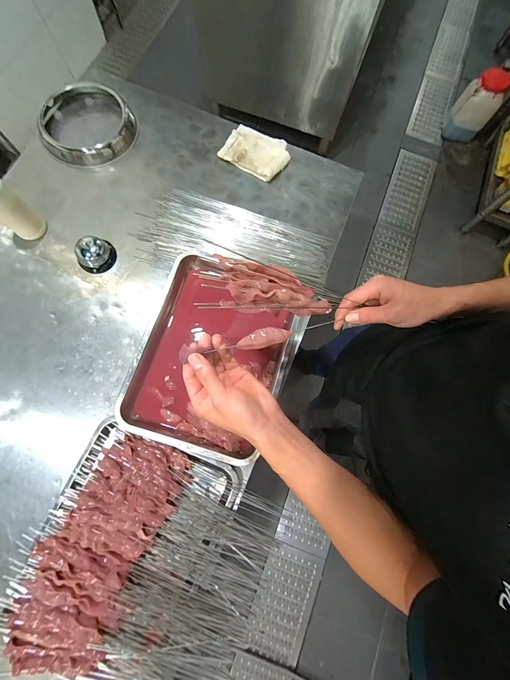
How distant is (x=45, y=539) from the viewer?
0.433 meters

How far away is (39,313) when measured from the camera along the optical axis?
583 mm

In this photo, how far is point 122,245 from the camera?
63.0 cm

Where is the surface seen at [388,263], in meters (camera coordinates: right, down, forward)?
(0.756, -0.432, 1.549)

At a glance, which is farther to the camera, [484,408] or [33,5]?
[33,5]

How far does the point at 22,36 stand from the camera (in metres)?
1.332

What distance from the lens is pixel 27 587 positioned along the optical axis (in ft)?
1.367

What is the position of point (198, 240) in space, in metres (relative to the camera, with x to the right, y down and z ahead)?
(-0.129, -0.228, 0.630)

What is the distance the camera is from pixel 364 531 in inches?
11.44

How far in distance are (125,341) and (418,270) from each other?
5.551 ft

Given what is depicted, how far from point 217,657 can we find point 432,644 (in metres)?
0.403

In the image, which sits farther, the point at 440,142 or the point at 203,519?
the point at 440,142

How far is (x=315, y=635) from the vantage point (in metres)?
1.225

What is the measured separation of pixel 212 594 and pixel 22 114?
7.321 feet

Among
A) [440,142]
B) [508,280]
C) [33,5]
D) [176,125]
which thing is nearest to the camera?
[508,280]

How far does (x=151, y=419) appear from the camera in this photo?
536mm

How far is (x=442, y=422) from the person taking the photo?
34.3 cm

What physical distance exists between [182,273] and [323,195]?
0.414 metres

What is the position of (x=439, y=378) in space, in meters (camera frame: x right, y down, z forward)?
(0.244, 0.051, 0.362)

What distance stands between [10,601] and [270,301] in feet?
1.960

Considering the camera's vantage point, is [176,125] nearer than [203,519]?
No

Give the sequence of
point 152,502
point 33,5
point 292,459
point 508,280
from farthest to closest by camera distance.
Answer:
1. point 33,5
2. point 152,502
3. point 508,280
4. point 292,459

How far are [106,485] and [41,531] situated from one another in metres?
0.113
